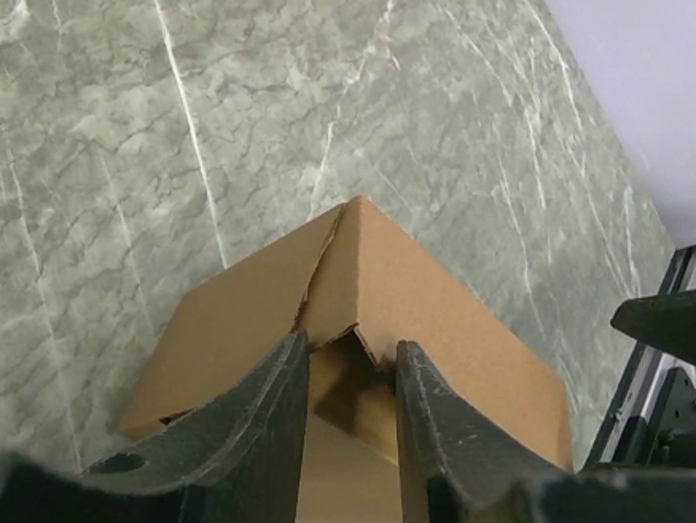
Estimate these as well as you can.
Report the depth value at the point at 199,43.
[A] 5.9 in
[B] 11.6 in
B
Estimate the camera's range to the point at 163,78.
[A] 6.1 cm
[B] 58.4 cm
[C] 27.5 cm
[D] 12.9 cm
C
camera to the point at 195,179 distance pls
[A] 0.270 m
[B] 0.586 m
A
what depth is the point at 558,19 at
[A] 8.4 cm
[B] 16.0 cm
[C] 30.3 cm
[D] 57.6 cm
D
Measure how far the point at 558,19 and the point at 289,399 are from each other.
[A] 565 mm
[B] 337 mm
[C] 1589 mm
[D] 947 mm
A
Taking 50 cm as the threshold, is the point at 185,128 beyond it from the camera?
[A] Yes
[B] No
B
